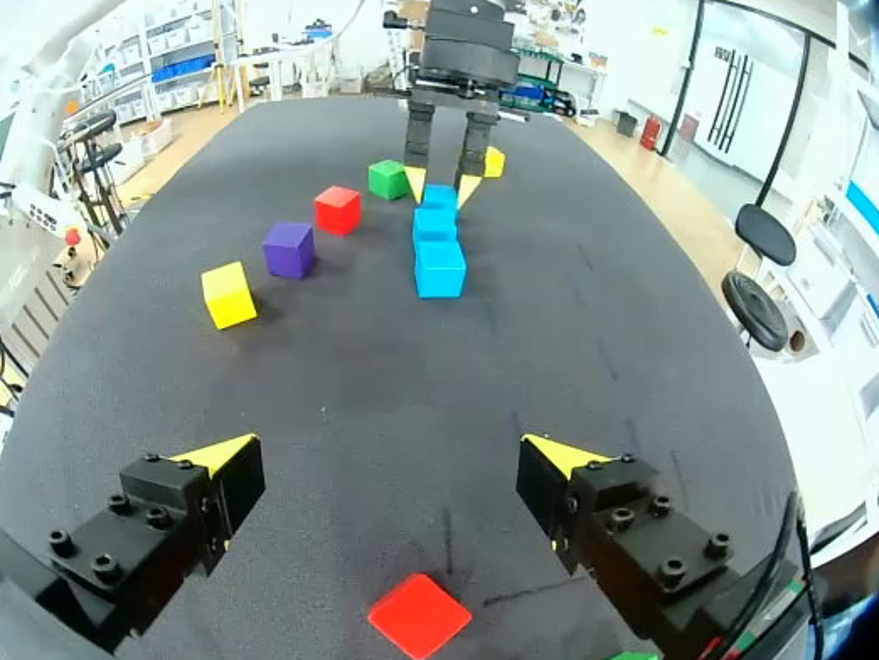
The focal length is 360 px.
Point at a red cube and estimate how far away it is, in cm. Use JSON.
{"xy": [337, 206], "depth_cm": 28.2}
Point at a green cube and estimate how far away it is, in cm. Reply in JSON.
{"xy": [389, 184], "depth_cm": 33.4}
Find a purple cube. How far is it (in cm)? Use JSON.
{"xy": [288, 243], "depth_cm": 24.4}
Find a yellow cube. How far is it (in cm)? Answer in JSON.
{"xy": [226, 287], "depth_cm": 21.2}
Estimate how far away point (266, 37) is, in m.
2.882
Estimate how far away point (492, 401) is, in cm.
20.3
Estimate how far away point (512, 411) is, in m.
0.199
